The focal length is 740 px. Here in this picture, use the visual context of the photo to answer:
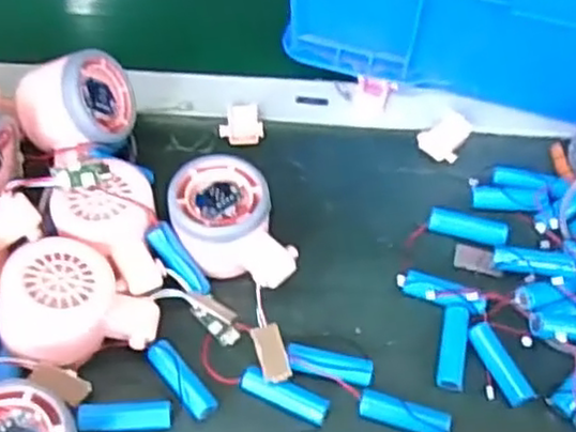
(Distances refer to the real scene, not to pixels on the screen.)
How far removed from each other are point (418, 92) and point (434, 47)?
0.122ft

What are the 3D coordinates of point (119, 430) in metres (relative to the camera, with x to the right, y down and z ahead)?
(-0.089, 0.114, 0.386)

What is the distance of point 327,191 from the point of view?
1.614 feet

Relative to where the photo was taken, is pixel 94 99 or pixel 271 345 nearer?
pixel 271 345

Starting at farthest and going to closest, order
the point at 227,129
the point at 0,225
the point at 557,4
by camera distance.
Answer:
the point at 227,129, the point at 557,4, the point at 0,225

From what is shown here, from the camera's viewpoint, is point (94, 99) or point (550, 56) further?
point (550, 56)

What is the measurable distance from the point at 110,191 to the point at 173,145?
0.333 ft

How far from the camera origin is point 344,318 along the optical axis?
0.446 metres

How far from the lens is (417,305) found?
1.470 ft

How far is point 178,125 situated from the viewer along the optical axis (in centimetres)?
52.3

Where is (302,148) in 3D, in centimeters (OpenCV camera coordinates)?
(1.0, -4.7, 51.0)

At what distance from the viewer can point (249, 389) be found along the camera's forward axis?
0.405 meters

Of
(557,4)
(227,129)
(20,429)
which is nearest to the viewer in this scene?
(20,429)

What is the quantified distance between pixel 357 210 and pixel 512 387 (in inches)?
5.86

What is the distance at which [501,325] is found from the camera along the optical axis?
43.9 cm

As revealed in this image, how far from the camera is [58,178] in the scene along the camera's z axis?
414 mm

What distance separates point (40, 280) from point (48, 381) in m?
0.054

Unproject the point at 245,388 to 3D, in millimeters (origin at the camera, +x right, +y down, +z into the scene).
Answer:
(-23, 96, 405)

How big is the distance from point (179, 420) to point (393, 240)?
17.9cm

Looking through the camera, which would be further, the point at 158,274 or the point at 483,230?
the point at 483,230

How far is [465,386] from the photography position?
415mm

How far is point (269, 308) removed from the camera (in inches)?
17.38

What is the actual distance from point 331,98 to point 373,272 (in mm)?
145
